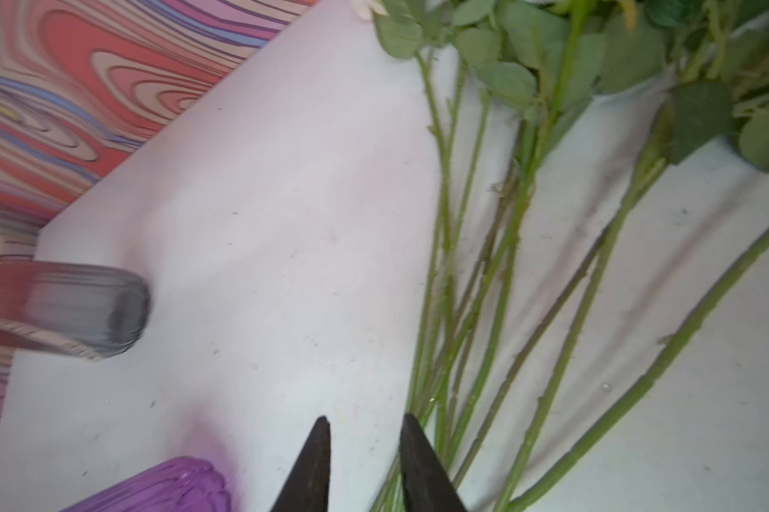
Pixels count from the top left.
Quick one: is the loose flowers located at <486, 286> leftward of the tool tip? no
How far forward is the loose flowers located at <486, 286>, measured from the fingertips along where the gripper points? 11.0 cm
